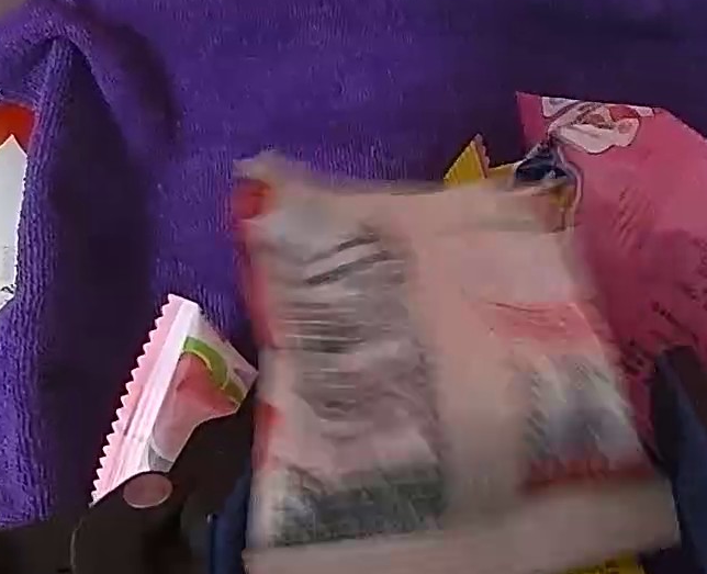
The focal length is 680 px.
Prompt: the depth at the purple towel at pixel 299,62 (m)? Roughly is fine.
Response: 0.19 m.

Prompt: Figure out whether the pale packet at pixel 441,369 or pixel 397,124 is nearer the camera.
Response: The pale packet at pixel 441,369.

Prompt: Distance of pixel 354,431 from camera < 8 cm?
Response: No.

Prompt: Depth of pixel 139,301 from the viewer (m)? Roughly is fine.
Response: 0.17 m.

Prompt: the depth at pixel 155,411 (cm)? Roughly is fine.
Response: 13 cm.

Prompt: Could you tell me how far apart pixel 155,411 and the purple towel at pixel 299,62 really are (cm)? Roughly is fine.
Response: 11 cm.

